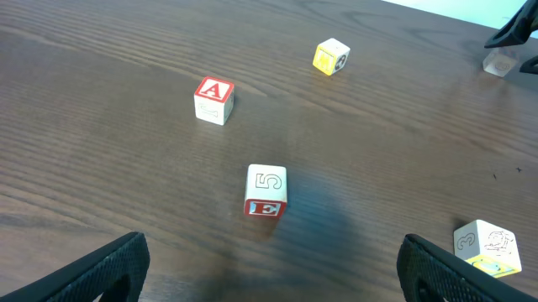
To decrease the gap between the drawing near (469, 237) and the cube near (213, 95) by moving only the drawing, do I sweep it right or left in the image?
Left.
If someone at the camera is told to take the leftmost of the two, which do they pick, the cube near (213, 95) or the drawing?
The cube.
